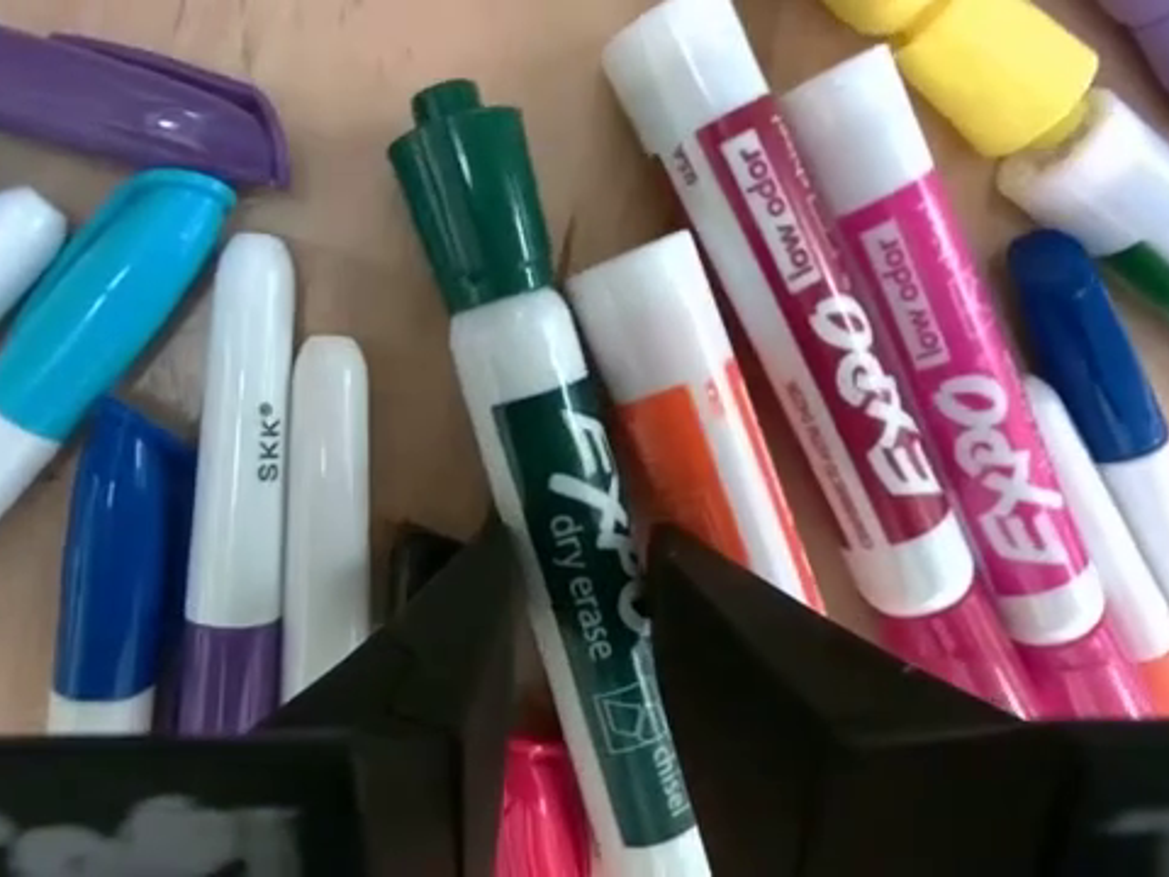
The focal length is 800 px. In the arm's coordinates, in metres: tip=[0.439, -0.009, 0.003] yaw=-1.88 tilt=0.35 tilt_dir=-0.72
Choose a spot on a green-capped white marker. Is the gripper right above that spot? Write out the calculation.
Green-capped white marker: pixel (524, 388)
Where the gripper would land: (594, 573)
Offset right in the picture ≈ -0.011 m
Offset up in the picture ≈ 0.026 m
Picture right, in the arm's axes = (cos(yaw), sin(yaw)) = (cos(-1.88), sin(-1.88)) = (-0.304, -0.953)
Picture up, in the arm's axes = (-sin(yaw), cos(yaw)) = (0.953, -0.304)
Move = offset right · picture right + offset up · picture up = -0.011 · (-0.304, -0.953) + 0.026 · (0.953, -0.304) = (0.028, 0.003) m
Target = tip + move = (0.439, -0.009) + (0.028, 0.003) = (0.467, -0.006) m
Length of the move = √(0.028² + 0.003²) = 0.028 m
Lined up (within 0.02 m)? 0.028 ≥ 0.02, so no
